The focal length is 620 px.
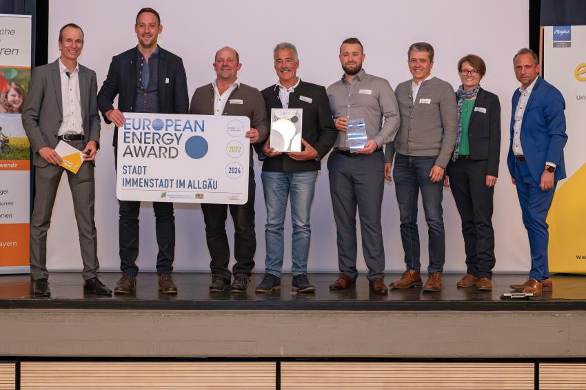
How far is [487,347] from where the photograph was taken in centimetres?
370

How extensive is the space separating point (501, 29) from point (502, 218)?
1694mm

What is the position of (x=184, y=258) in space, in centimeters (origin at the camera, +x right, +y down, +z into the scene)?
(-97, 56, 557)

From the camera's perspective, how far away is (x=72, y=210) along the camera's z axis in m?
5.61

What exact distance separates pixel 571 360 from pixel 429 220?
1242 millimetres

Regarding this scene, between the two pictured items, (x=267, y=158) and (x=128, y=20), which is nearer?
(x=267, y=158)

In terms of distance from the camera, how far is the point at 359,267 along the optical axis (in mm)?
5586

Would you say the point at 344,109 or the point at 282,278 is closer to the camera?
the point at 344,109

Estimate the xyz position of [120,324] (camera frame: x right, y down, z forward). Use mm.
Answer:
(-1023, 769, 3688)

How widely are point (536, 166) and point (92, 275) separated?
3.02 metres

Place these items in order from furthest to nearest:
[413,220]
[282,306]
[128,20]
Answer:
1. [128,20]
2. [413,220]
3. [282,306]

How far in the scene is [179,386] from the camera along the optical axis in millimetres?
3740

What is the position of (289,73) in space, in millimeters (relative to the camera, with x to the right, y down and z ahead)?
(-25, -791, 4047)

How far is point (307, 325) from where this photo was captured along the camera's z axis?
370 cm

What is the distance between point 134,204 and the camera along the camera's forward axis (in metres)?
4.12

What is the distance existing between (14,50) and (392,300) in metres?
3.75

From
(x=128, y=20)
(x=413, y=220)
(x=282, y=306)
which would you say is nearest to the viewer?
(x=282, y=306)

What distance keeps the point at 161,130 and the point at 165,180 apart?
0.33 metres

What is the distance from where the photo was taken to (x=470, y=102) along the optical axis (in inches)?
171

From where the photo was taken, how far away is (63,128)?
13.1ft

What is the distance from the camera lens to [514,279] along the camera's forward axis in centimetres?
505

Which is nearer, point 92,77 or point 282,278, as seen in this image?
point 92,77

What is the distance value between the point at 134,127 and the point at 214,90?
581mm
